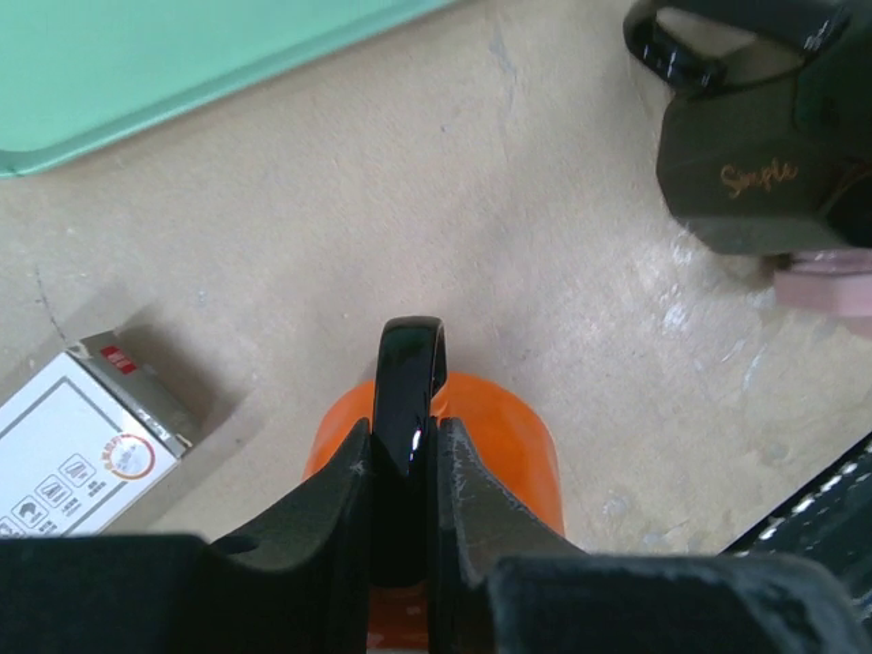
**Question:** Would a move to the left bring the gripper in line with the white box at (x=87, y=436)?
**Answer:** yes

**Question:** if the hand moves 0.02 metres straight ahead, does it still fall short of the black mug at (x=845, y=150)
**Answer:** yes

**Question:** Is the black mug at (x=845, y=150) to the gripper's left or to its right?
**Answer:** right

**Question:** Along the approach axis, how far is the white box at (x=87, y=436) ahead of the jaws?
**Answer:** 1 inch

